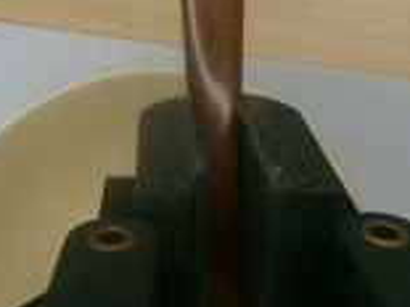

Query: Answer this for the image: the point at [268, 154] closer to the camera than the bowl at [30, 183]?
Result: yep
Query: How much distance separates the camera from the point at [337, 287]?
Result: approximately 7.7 centimeters
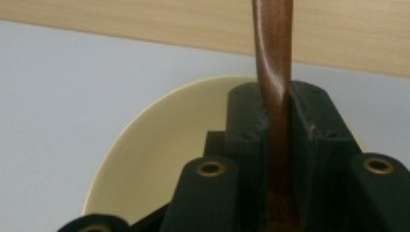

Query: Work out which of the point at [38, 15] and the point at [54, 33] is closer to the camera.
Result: the point at [54, 33]
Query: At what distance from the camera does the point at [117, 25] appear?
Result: approximately 33.4 centimeters
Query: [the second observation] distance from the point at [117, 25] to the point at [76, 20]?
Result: approximately 5.0 centimeters
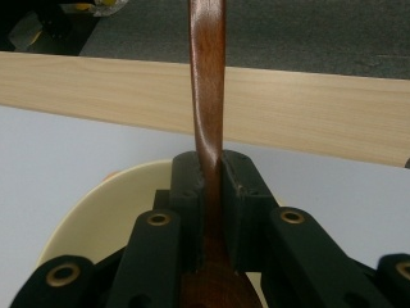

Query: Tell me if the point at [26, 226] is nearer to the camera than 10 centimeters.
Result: nope
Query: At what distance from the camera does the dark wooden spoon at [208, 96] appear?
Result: approximately 9.4 centimeters
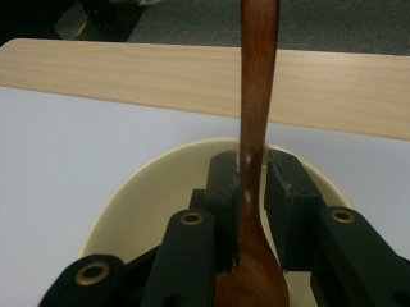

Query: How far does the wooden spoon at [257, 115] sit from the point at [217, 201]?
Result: approximately 3.9 centimeters
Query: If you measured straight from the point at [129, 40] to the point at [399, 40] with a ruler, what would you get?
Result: approximately 114.9 centimeters
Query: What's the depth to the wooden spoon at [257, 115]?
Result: approximately 9.8 centimeters
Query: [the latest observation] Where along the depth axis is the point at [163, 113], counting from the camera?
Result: approximately 23.6 centimeters
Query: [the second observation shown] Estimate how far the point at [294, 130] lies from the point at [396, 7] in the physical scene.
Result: approximately 21.2 centimeters
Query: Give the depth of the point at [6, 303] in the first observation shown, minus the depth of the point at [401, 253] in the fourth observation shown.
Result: 3.4 centimeters
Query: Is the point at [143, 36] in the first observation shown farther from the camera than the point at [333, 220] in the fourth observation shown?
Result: yep
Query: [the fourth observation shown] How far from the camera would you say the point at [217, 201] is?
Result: approximately 7.4 centimeters
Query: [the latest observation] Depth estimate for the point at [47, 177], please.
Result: approximately 24.5 centimeters
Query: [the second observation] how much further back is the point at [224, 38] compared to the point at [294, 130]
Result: approximately 19.5 centimeters
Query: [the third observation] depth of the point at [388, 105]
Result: approximately 22.9 centimeters
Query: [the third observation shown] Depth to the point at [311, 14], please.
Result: approximately 118.1 centimeters
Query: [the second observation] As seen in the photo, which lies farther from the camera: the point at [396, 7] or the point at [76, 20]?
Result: the point at [76, 20]
